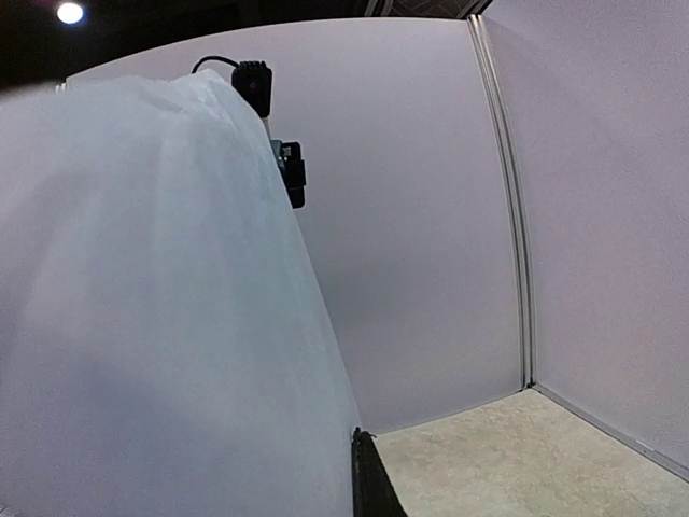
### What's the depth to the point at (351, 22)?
72.3 cm

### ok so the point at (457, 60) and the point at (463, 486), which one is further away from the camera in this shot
the point at (457, 60)

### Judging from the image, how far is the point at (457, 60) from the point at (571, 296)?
59.5 cm

